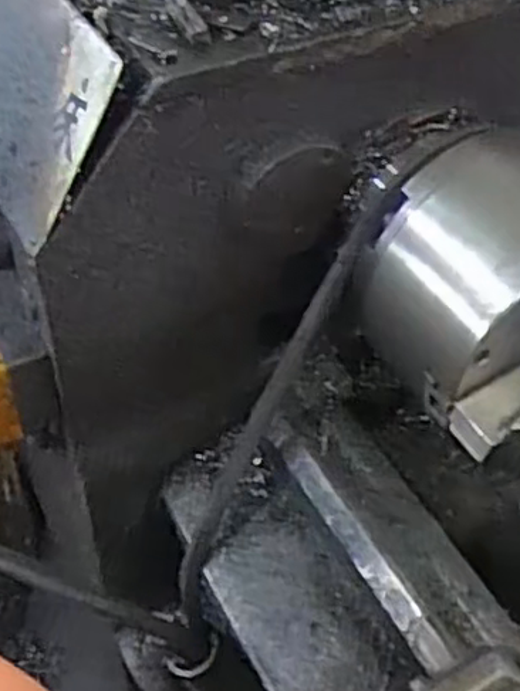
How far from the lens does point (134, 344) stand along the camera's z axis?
1.985 feet

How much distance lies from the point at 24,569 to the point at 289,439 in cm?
22.6

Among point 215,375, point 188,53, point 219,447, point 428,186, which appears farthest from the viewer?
point 219,447

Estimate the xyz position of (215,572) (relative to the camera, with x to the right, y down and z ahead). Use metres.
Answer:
(-0.036, 0.185, 0.727)

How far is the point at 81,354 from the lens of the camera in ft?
1.965

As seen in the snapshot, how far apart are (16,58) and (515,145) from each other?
0.340 meters

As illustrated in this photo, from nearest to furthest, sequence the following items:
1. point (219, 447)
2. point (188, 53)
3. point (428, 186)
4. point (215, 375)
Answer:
1. point (188, 53)
2. point (428, 186)
3. point (215, 375)
4. point (219, 447)

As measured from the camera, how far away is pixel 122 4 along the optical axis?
54.2cm

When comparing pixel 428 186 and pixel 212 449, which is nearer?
pixel 428 186

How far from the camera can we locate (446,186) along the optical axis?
561 millimetres

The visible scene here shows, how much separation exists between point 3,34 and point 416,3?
0.287 meters

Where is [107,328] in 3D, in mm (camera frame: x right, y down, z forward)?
(-105, -12, 590)

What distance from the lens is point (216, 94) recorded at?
515 millimetres

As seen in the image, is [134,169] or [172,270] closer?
[134,169]

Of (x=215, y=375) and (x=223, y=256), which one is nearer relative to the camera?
(x=223, y=256)

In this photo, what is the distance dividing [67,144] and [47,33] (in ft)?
0.264

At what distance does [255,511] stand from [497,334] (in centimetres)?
30.8

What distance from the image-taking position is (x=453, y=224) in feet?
1.883

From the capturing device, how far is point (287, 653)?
2.182 feet

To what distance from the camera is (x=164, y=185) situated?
54.1cm

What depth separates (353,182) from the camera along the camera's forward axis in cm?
60.0

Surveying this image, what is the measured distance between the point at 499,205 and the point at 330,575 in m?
0.319

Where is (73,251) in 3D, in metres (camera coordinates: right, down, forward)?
(-0.121, -0.061, 0.552)
